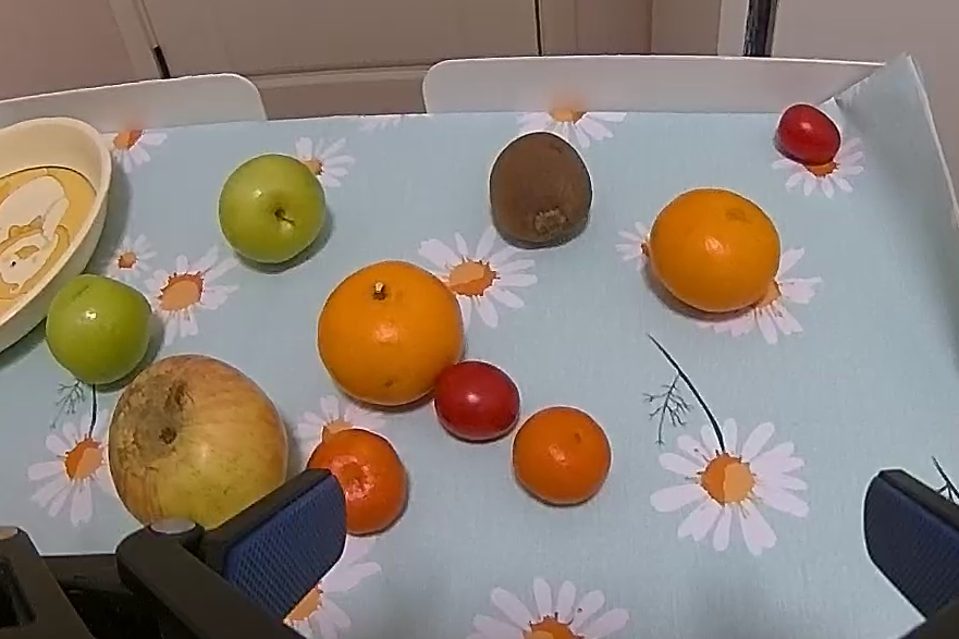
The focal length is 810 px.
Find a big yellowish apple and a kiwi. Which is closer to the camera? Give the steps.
Big yellowish apple: pixel (197, 439), depth ≈ 25.5 cm
Kiwi: pixel (542, 193), depth ≈ 37.8 cm
Comparison: 25.5 < 37.8
Closer: big yellowish apple
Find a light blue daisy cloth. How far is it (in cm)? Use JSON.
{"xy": [717, 570], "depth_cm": 28.8}
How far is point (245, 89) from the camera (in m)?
0.445
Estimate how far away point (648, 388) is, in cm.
34.3
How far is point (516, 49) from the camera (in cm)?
141.0
